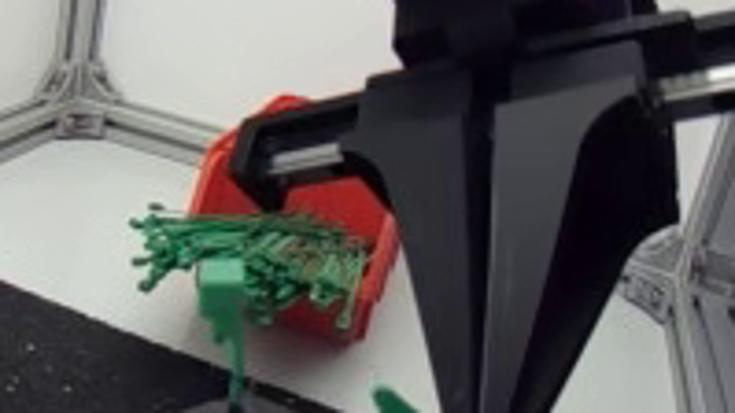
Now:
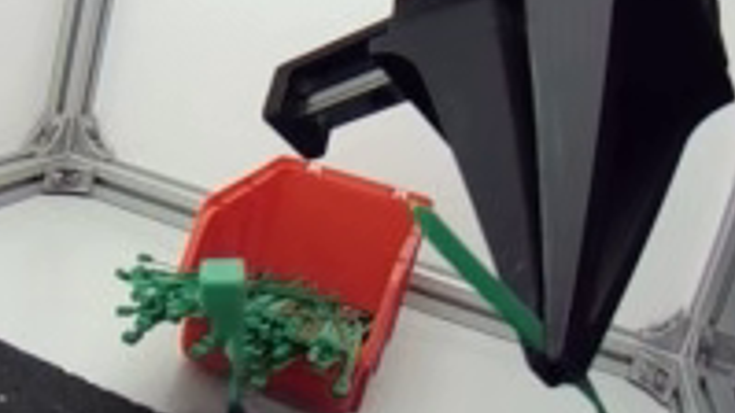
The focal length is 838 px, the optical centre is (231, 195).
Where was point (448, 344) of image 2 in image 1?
hidden
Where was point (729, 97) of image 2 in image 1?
moved
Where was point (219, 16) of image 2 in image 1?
out of view
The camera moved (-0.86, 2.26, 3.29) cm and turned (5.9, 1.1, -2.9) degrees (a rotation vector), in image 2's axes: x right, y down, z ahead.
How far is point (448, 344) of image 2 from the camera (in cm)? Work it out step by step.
Same point in image 1: hidden, so can't triangulate
Depth by eye ≈ 73.6 cm
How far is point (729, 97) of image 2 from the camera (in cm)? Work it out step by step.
Same point in image 1: it moved, so can't triangulate
Depth by eye ≈ 15.8 cm
